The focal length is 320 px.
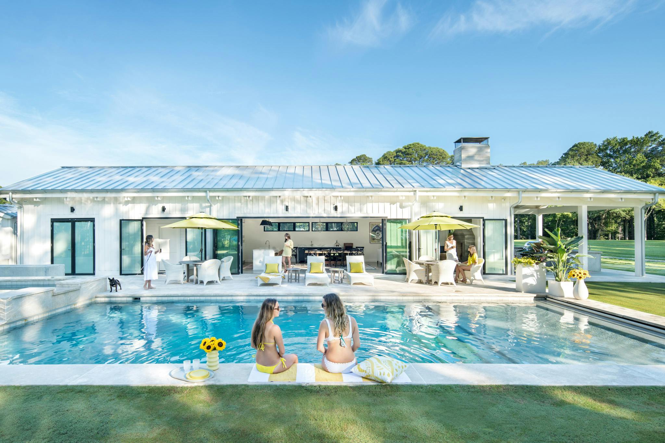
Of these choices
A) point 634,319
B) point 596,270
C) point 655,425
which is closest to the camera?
point 655,425

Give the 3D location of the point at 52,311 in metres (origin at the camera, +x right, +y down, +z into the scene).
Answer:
(-5.84, 1.88, 6.66)

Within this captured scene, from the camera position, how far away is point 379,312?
6.95 metres

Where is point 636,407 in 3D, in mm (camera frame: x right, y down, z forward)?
(2644, 1613, 2771)

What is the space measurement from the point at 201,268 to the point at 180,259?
3246 millimetres

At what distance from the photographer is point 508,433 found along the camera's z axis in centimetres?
238

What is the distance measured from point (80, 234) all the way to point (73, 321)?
6.27 metres

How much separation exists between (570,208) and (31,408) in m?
19.2

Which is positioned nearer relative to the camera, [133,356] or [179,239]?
[133,356]

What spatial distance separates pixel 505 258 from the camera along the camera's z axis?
38.0 feet

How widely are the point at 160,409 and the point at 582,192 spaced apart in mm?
13017

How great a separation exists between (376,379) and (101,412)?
2401 millimetres

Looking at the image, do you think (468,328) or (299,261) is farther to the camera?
(299,261)

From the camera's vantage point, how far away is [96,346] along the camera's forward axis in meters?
4.98

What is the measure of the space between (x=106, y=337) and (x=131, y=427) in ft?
12.4

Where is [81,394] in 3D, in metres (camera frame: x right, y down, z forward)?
(-2.31, 1.60, 2.94)

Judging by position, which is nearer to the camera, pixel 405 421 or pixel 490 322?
pixel 405 421

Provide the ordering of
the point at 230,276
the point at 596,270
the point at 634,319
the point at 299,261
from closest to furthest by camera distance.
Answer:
the point at 634,319 → the point at 230,276 → the point at 596,270 → the point at 299,261

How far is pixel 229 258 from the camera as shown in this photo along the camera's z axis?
10.3 m

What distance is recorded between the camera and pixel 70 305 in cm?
711

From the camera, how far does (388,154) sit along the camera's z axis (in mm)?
41500

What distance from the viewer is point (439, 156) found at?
40.8 metres

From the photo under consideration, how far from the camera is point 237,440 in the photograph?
2246 mm
